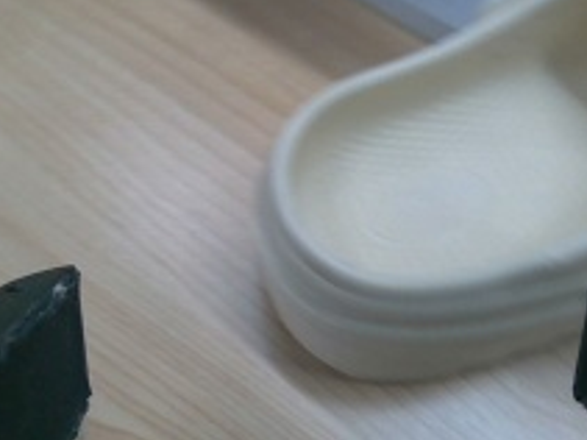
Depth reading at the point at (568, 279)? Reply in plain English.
166 mm, roughly.

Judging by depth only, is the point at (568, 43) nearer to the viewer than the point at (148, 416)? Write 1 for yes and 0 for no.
0

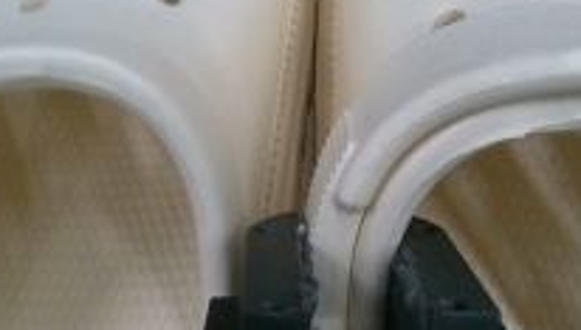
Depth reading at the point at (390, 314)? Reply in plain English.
85 mm, roughly.

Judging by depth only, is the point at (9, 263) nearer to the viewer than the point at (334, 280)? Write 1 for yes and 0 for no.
0

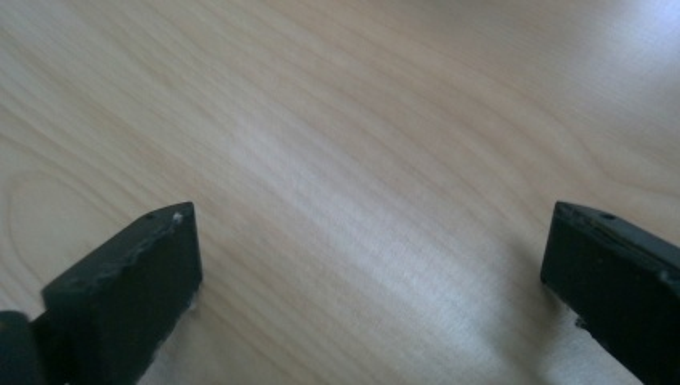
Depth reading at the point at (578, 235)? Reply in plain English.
73 mm, roughly.

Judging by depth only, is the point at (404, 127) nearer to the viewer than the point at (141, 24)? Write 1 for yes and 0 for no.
1

